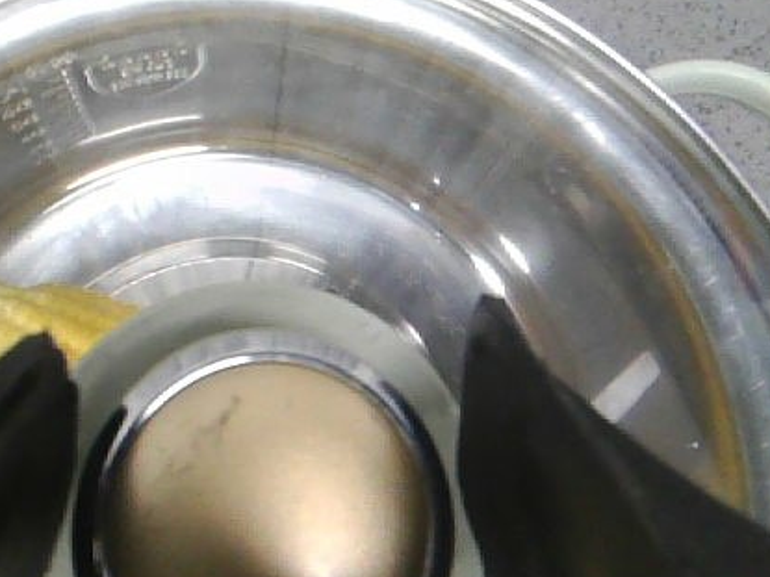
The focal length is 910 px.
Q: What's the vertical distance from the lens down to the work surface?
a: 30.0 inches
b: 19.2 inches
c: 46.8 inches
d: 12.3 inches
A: d
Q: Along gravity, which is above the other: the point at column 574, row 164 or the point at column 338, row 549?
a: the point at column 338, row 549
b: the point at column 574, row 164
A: a
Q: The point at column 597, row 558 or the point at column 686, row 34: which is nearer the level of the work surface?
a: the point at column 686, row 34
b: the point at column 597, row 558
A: a
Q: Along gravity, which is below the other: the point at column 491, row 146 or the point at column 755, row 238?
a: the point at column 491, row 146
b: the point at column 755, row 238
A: a
